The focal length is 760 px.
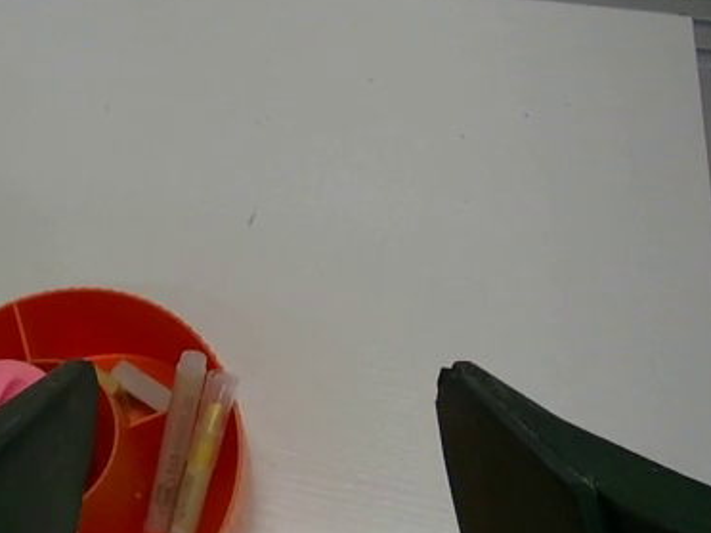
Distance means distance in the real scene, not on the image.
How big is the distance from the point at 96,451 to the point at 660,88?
0.43 metres

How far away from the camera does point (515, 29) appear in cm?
53.7

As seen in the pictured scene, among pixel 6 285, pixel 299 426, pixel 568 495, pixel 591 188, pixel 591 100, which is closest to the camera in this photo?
pixel 568 495

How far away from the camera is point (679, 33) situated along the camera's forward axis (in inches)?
21.24

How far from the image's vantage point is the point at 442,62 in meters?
0.52

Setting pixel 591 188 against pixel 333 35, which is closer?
pixel 591 188

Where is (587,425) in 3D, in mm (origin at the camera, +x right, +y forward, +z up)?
(118, 399, -82)

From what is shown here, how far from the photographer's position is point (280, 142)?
481 millimetres

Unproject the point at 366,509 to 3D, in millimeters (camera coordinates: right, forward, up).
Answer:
(5, 371, -119)

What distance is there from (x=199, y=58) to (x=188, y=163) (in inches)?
3.59

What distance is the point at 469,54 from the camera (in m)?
0.52

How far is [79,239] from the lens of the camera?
0.44 meters

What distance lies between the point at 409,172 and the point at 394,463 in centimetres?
18.2

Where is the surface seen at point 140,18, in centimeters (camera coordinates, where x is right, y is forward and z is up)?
(-15.6, 53.3, 18.0)

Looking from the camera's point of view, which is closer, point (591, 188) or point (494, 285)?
point (494, 285)

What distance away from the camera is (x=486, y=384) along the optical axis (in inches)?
5.03

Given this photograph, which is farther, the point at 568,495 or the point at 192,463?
the point at 192,463

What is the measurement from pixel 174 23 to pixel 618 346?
1.196 feet

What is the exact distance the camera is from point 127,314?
329mm

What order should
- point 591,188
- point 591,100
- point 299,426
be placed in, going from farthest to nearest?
1. point 591,100
2. point 591,188
3. point 299,426

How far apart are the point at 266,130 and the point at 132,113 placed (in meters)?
0.09

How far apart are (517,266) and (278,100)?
189 mm

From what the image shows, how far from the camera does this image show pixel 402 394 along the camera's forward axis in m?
0.40
